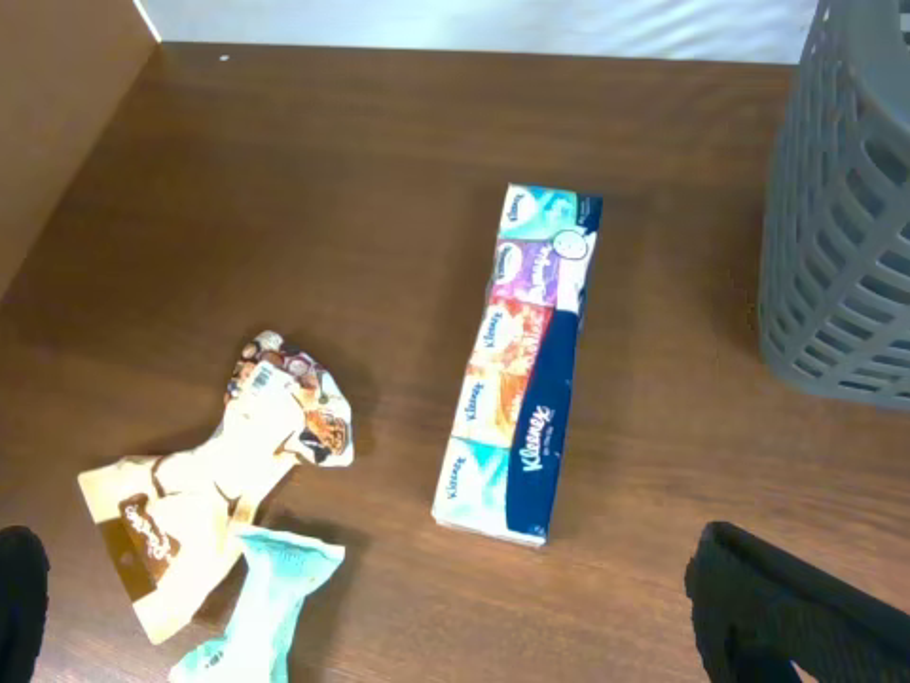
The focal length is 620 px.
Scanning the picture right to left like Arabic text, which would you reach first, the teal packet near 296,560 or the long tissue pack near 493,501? The long tissue pack.
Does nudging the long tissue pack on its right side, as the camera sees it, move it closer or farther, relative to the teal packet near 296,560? Closer.
